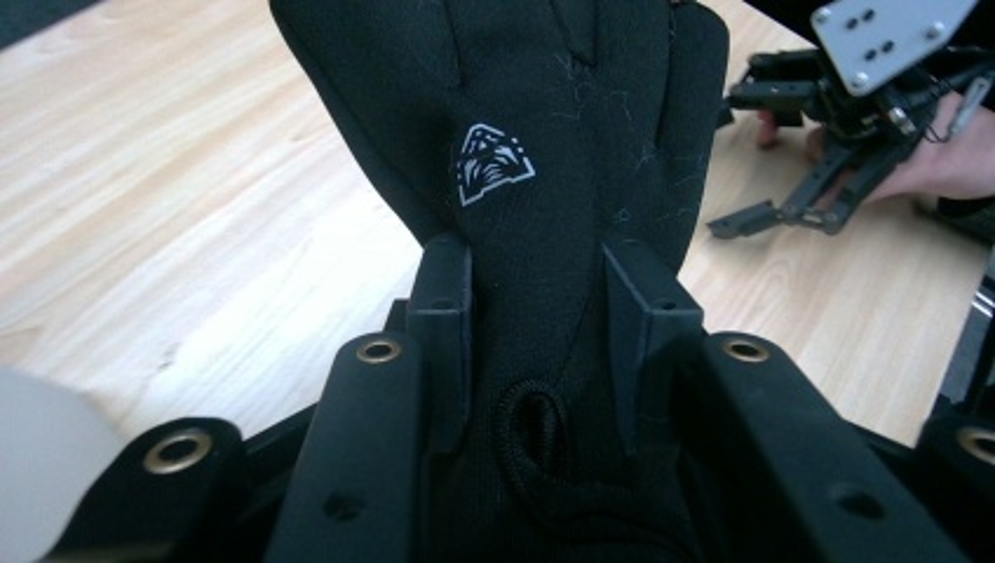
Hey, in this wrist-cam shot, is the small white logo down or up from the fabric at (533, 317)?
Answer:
up
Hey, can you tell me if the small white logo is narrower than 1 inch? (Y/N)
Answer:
Y
